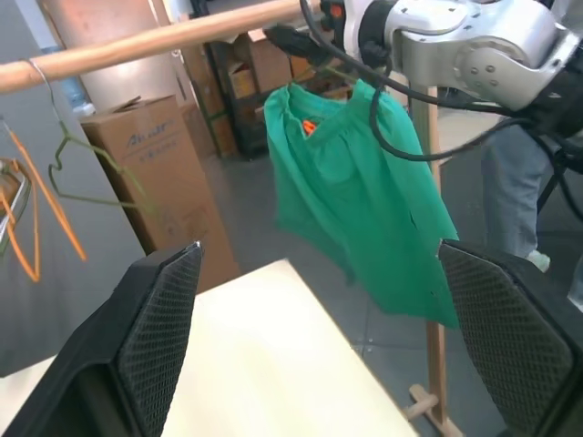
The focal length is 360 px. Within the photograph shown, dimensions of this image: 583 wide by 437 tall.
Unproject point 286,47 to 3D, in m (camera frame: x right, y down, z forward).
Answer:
(-0.006, -0.177, 0.366)

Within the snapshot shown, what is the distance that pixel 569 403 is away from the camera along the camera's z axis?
61 mm

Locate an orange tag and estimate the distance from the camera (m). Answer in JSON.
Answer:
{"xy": [310, 127], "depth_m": 0.428}

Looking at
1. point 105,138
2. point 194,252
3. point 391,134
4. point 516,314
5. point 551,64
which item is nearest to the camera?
point 516,314

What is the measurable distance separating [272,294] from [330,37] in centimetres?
30.2

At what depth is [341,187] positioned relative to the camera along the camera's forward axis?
42.8cm

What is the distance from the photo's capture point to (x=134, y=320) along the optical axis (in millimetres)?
65

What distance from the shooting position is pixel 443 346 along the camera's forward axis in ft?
2.877

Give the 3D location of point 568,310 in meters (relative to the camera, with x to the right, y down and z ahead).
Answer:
(0.050, 0.016, 0.065)

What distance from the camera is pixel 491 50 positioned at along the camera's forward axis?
0.804ft

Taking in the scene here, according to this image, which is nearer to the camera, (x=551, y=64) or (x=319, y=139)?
(x=551, y=64)

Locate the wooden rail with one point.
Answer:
(137,51)

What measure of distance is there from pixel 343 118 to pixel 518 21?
0.179 meters

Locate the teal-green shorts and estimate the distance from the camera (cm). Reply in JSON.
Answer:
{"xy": [354, 192], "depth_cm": 42.8}

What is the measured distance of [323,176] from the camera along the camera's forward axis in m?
0.423

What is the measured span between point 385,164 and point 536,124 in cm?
15.1

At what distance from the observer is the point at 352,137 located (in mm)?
396

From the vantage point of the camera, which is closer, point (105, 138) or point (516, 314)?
point (516, 314)

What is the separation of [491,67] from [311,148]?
0.685 feet

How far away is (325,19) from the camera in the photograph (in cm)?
32.2
